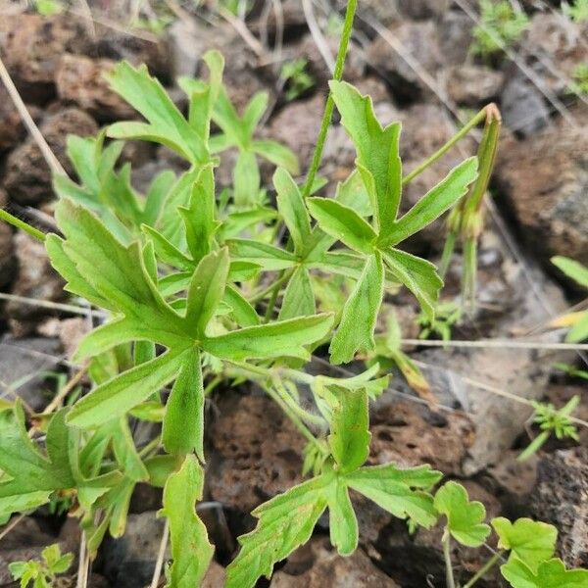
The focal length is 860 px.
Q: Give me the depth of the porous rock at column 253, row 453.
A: 22.8 cm.
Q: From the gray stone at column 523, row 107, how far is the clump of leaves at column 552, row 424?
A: 11.6 cm.
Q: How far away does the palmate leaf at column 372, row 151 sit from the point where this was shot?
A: 19.1 cm.
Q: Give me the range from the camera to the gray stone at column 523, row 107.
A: 29.4 cm.
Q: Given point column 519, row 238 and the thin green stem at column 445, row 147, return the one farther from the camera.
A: Point column 519, row 238.
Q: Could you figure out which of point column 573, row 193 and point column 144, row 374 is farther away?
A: Point column 573, row 193.
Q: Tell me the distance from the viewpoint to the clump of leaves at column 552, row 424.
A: 23.3 cm.
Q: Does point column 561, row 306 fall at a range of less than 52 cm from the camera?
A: Yes.
